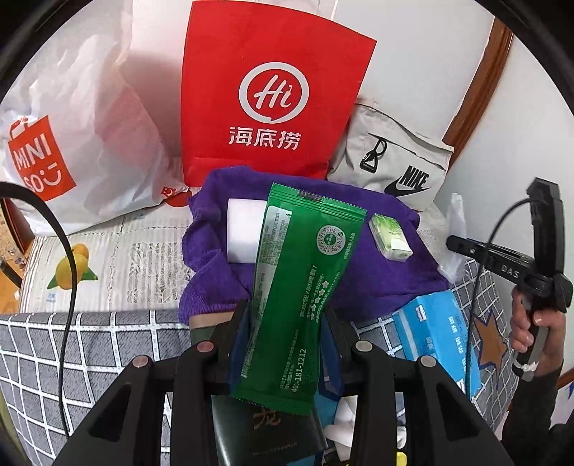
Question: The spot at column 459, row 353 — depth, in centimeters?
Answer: around 17.5cm

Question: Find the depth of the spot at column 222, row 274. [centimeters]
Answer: around 19.0cm

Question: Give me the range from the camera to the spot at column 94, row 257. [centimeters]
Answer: around 19.8cm

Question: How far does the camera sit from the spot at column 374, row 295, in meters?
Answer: around 0.256m

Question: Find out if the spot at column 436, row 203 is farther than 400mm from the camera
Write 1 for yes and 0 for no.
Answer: 1

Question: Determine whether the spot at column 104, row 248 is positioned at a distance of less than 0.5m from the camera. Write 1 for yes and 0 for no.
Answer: 1

